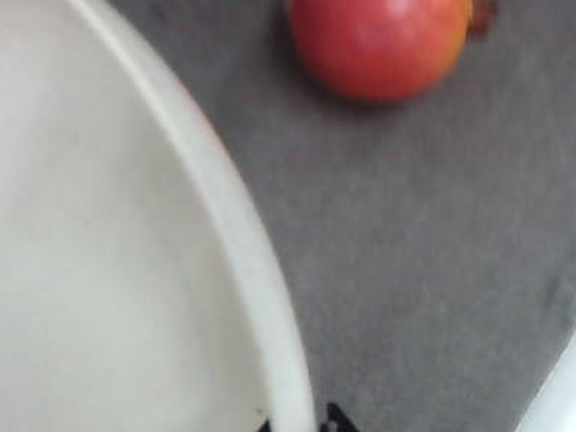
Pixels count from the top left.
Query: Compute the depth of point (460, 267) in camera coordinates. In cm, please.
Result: 31.2
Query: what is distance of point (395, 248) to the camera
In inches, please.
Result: 12.5
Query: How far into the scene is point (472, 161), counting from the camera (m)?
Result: 0.323
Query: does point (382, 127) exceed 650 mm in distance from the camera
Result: No.
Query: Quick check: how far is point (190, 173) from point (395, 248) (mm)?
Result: 233
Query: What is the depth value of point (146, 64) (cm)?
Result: 10.5
